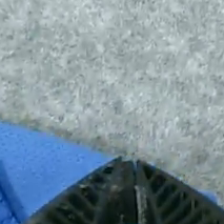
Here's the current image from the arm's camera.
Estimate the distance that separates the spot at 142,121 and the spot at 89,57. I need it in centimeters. I get 3 centimeters.
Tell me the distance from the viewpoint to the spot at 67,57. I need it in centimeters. About 16 centimeters from the camera.
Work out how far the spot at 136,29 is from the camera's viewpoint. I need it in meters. Somewhere near 0.17 meters.
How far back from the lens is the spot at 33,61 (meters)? 0.16 meters.
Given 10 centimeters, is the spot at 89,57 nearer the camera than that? no
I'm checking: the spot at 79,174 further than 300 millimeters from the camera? no
